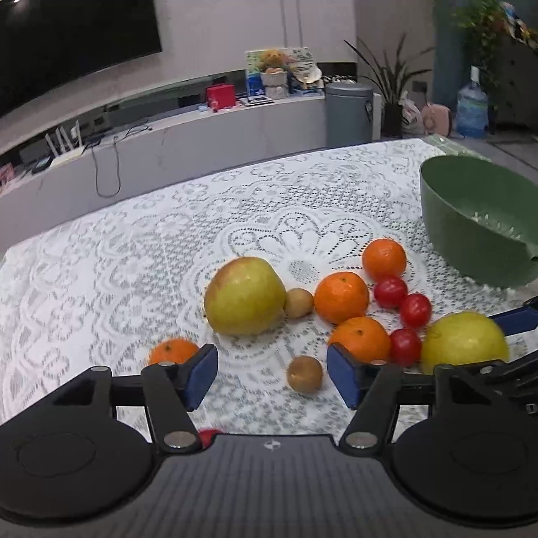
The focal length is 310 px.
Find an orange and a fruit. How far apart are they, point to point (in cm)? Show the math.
Orange: at (342, 294), depth ≈ 23.9 cm
Fruit: at (246, 294), depth ≈ 22.8 cm
Offset across the image ≈ 7.5 cm
Depth offset = 23.9 − 22.8 = 1.1 cm
Straight-line distance = √(offset across the image² + depth offset²) = √(7.5² + 1.1²) = 7.6 cm
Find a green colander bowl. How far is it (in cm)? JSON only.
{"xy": [501, 221], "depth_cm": 33.2}
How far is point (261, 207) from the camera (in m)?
0.416
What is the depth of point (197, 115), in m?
1.384
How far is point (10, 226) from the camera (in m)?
1.222
